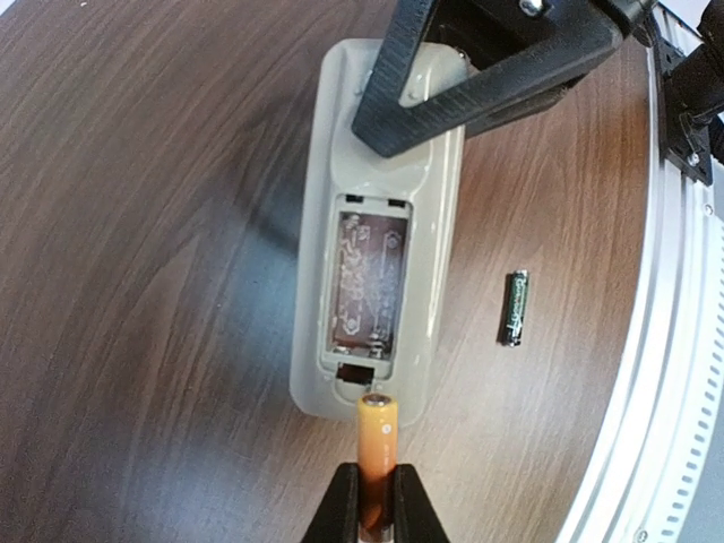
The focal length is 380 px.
Input: distance camera point (430, 46)
Output: Around 10.2 cm
Input: distance camera point (482, 82)
Output: Around 9.0 cm
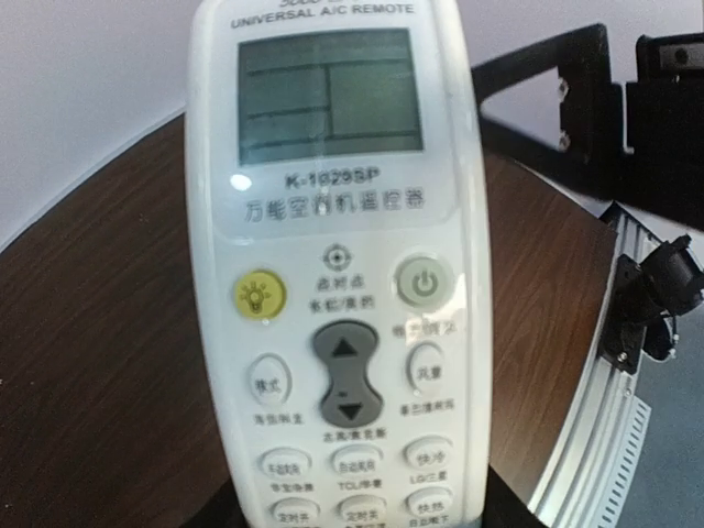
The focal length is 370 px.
Input: distance camera point (171, 458)
Output: Around 28.3 cm
Input: distance camera point (595, 344)
Output: Around 40.3 cm
